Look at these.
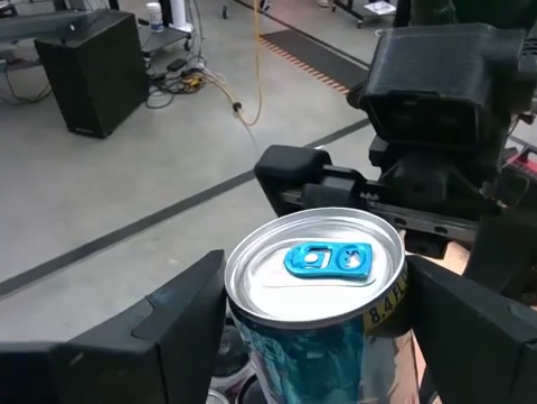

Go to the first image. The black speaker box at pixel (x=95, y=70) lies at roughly two hundred five centimetres from the camera.
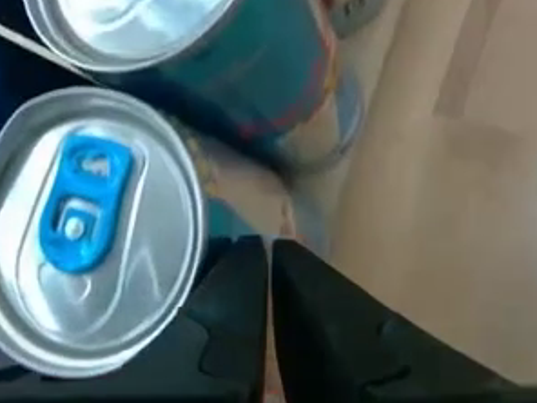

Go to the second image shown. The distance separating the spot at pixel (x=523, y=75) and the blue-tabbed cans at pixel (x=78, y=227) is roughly twenty-two centimetres.
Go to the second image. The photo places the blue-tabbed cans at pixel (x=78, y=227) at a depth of ten centimetres.
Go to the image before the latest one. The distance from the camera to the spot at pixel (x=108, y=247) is one hundred sixty-eight centimetres.
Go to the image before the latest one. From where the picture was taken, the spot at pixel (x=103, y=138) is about two hundred twenty-seven centimetres away.
